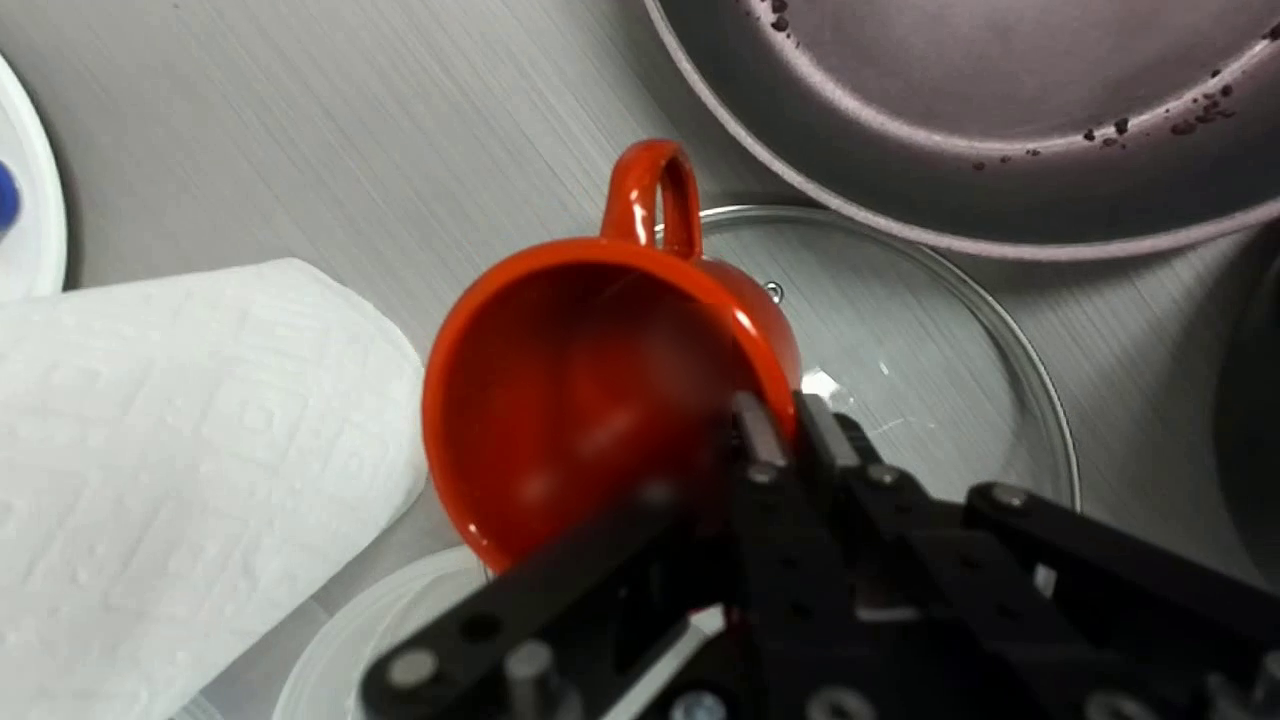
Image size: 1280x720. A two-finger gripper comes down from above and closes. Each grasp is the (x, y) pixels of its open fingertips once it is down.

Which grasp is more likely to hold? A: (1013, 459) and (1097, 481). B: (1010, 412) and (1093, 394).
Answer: A

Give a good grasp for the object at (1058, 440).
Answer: [[1016, 455], [1100, 444]]

